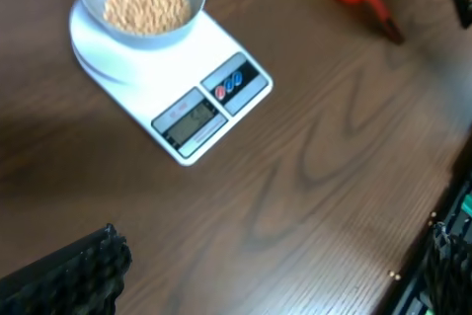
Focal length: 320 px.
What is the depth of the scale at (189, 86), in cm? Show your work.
Physical span ≈ 15.3 cm
Opposite edges: (117, 103), (205, 13)
Span in the image = √((205 - 117)² + (103 - 13)²) = 126 px
Distance from the camera = focal length · physical span / span in the image = 320 · 15.3 / 126 = 38.9 cm
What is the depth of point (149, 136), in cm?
36.1
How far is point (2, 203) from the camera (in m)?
0.305
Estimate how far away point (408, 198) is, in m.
0.426
